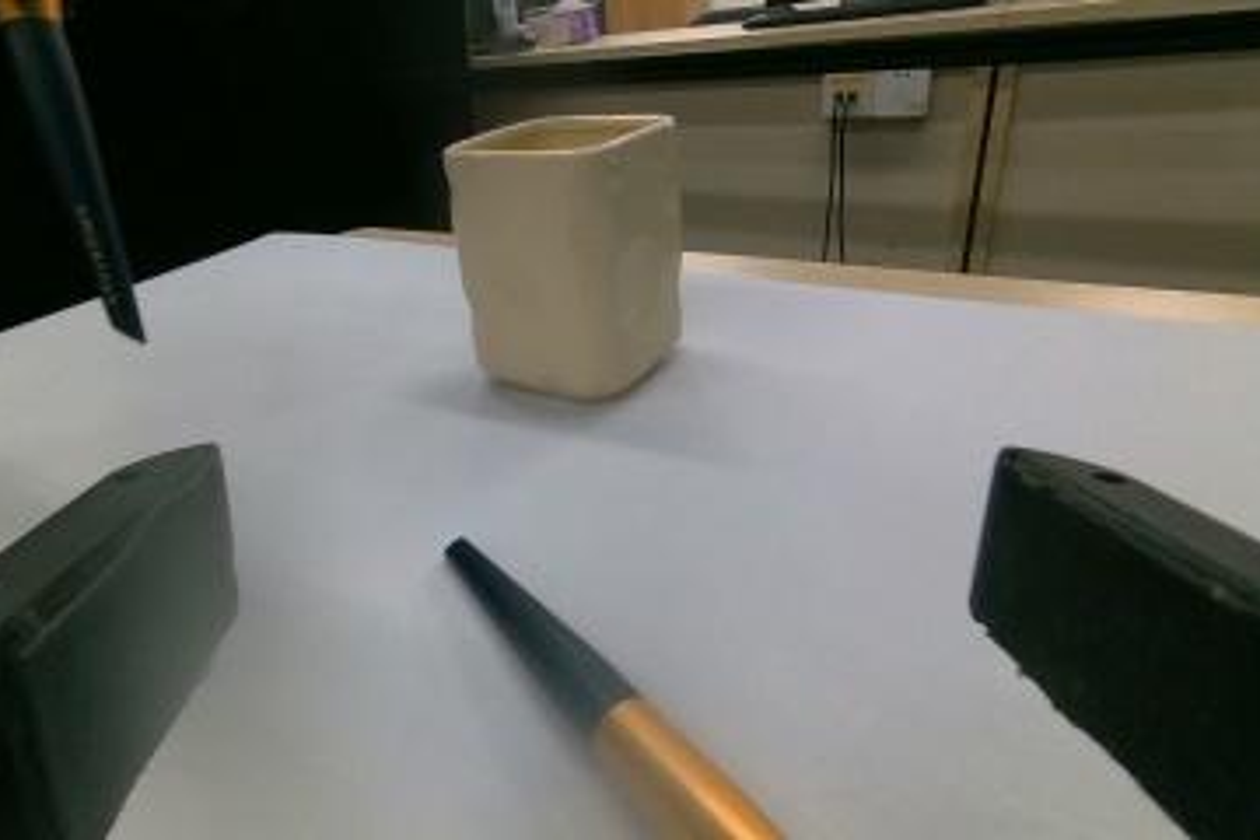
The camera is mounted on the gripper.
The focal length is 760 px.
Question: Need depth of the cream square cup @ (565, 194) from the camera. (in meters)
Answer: 0.286

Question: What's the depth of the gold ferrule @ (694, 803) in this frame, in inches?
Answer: 5.8

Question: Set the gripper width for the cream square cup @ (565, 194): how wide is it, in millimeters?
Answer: 96

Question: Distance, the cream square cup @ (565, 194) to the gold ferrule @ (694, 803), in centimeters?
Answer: 21.2

